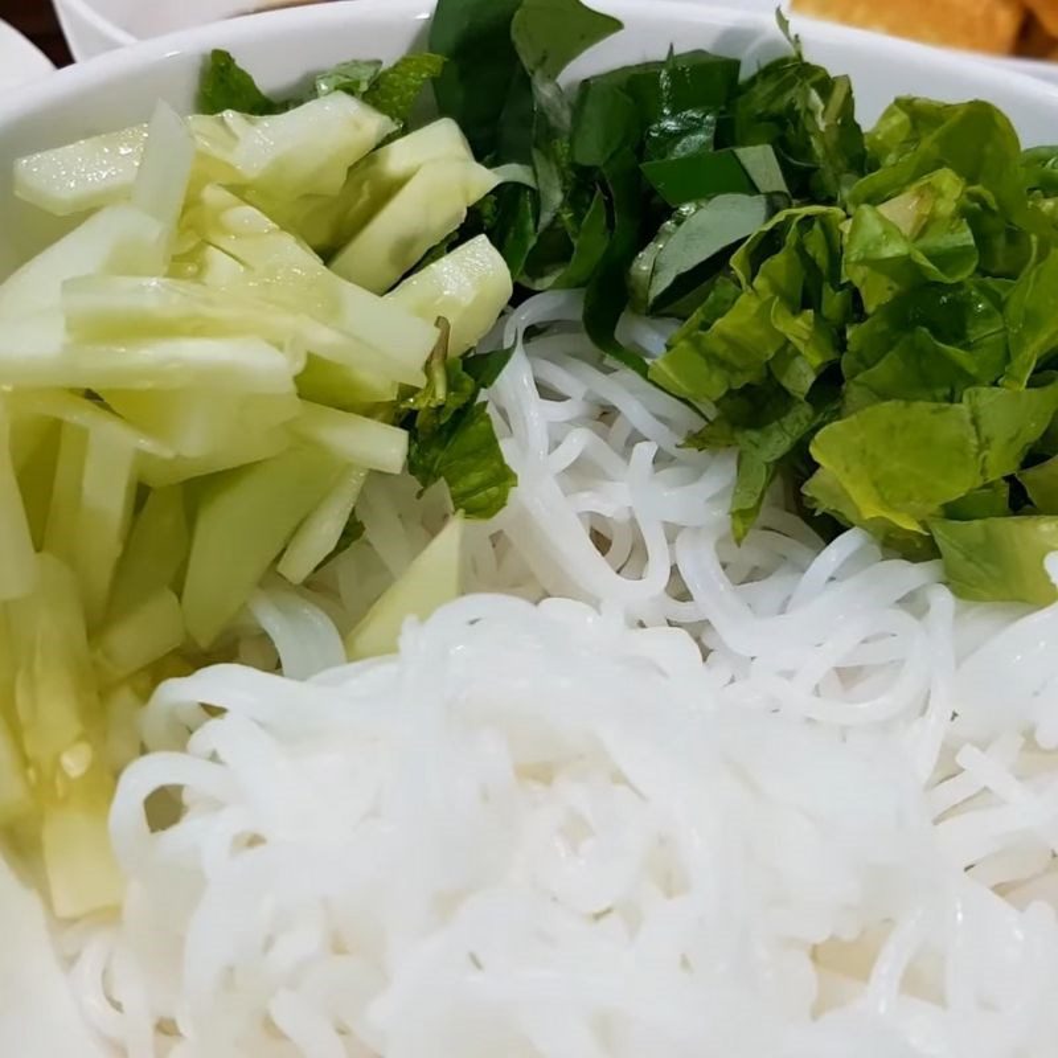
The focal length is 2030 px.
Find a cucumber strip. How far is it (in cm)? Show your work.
Pixel: (249, 533)
Endpoints: (188, 631), (307, 446)
Apparent size = sqrt((307 - 188)**2 + (631 - 446)**2) = 220 px
Real size ~ 2.7 cm
Depth = focal length * real size / apparent size = 2030 * 2.7 / 220 = 24.9 cm
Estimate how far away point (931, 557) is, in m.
0.263
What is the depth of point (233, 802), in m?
0.234
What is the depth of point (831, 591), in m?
0.259
